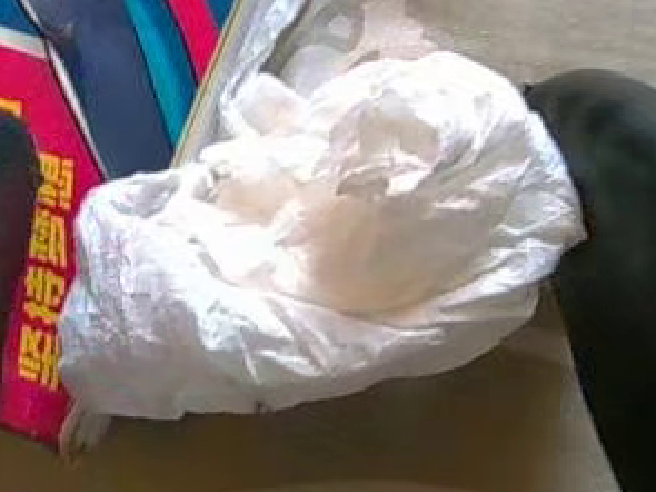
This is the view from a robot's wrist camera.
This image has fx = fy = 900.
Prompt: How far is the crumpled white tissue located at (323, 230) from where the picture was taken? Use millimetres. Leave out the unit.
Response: 91

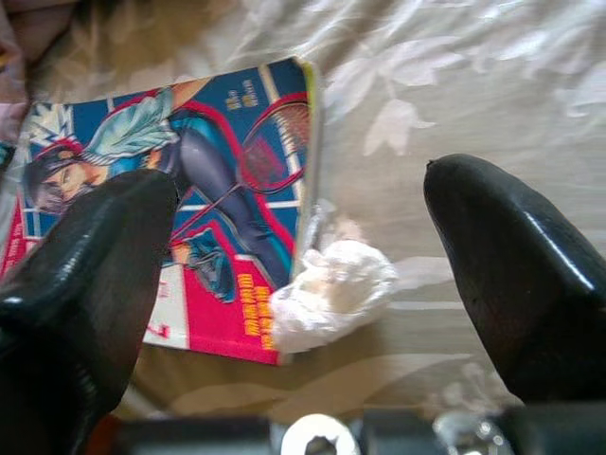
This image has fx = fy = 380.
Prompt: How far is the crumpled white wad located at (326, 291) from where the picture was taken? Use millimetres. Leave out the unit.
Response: 153

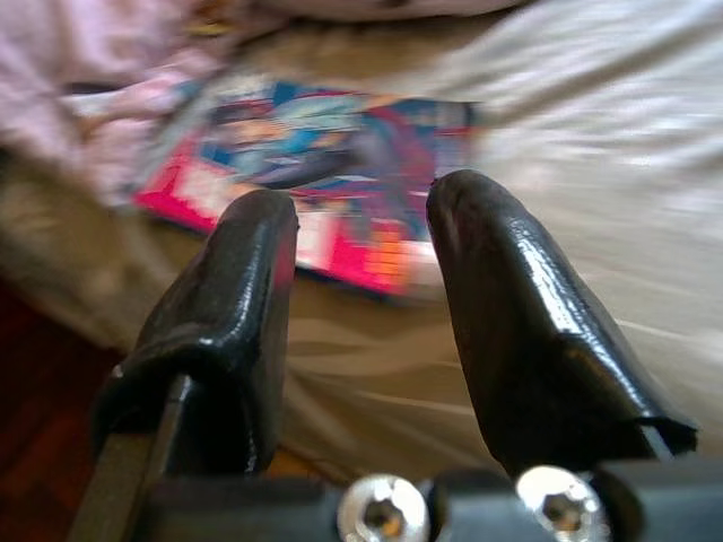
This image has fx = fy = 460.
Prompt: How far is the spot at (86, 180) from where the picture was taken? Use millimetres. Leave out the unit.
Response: 327

